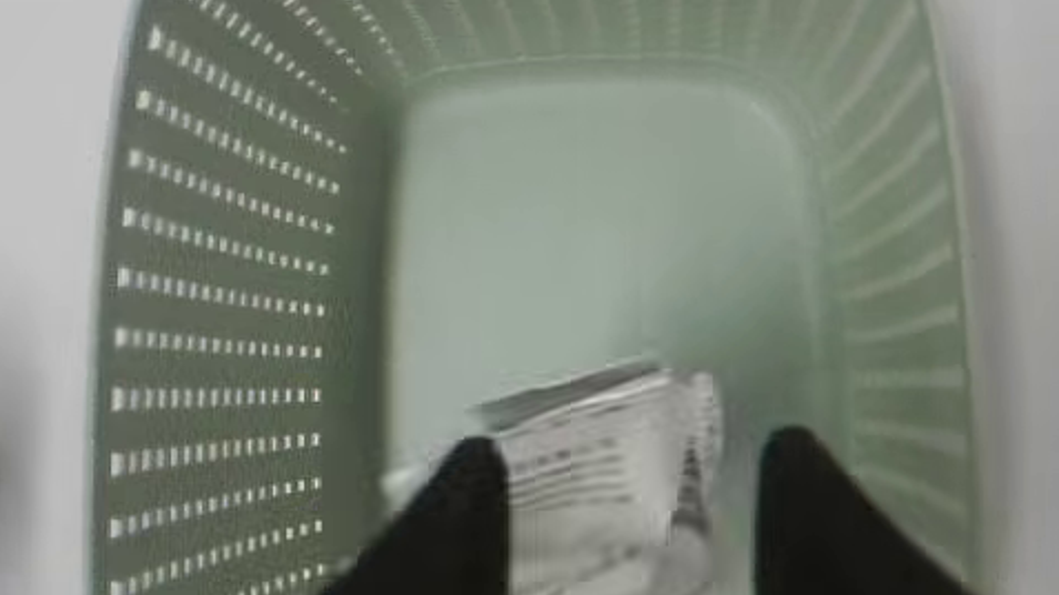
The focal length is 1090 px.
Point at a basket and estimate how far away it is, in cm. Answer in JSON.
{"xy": [456, 149], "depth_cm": 27.8}
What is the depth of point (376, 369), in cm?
27.0
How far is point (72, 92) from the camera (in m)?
0.286
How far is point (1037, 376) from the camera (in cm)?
26.6
